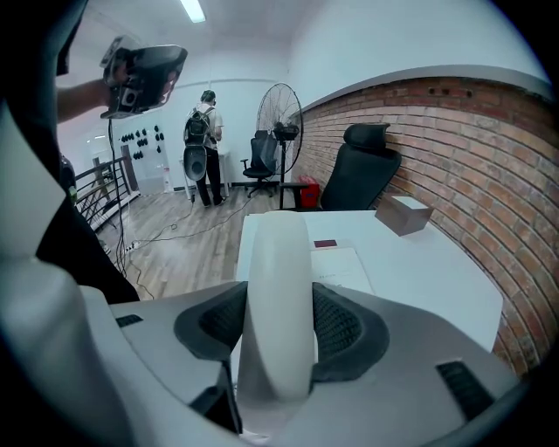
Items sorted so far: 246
Would you say the spot at (278, 287) or the spot at pixel (374, 252) is farther from the camera?

the spot at pixel (374, 252)

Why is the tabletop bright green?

It's white, not green.

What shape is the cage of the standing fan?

The fan's cage is round.

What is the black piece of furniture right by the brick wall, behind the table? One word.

Chair

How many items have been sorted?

So far, 246 items have been sorted.

